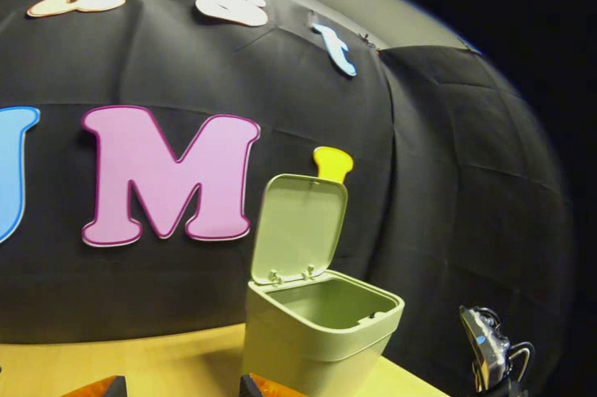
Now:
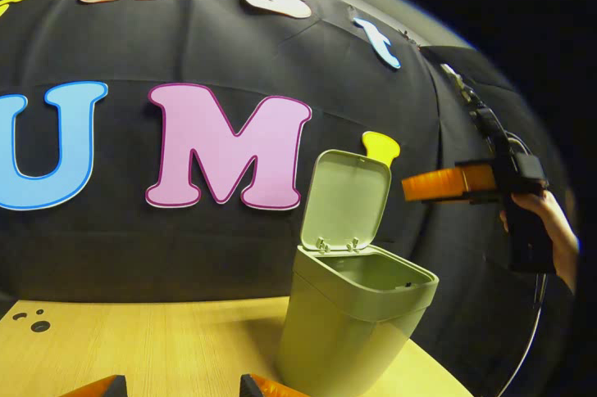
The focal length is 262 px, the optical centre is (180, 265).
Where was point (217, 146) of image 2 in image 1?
[157, 176]
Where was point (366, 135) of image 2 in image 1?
[318, 151]
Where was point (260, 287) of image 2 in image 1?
[213, 319]
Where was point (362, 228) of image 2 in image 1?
[318, 254]
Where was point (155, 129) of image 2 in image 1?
[90, 159]
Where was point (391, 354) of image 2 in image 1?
[361, 378]
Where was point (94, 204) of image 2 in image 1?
[30, 244]
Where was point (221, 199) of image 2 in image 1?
[163, 233]
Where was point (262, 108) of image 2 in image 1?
[205, 129]
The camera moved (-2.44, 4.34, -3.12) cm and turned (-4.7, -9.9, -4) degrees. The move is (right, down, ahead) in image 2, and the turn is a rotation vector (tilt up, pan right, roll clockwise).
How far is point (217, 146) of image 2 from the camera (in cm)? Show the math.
In image 1: (157, 176)
Lens distortion: too large to triangulate
Depth ≈ 47.3 cm
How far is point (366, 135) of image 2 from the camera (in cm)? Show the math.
In image 1: (318, 151)
Lens distortion: too large to triangulate
Depth ≈ 47.2 cm
